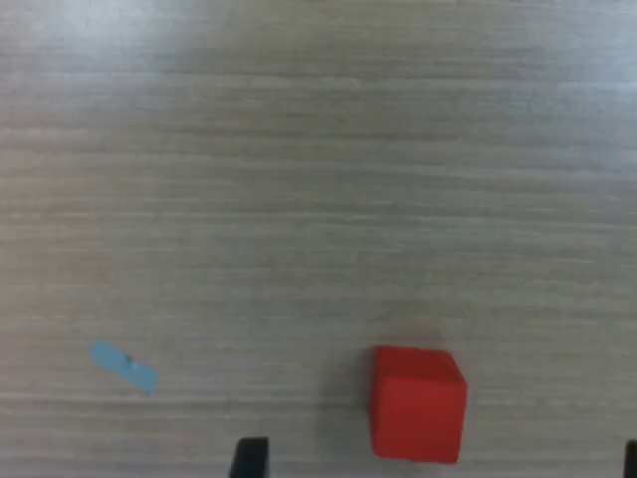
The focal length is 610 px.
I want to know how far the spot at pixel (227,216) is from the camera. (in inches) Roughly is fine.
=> 8 in
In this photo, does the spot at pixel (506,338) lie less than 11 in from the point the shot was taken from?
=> Yep
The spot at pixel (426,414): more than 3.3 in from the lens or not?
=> Yep
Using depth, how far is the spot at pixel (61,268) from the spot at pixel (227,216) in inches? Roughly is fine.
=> 2 in
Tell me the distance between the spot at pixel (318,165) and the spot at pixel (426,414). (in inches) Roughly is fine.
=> 3 in
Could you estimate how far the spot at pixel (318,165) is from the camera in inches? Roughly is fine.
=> 7 in
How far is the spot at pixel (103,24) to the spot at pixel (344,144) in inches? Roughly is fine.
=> 3 in
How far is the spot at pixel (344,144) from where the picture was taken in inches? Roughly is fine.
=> 7 in
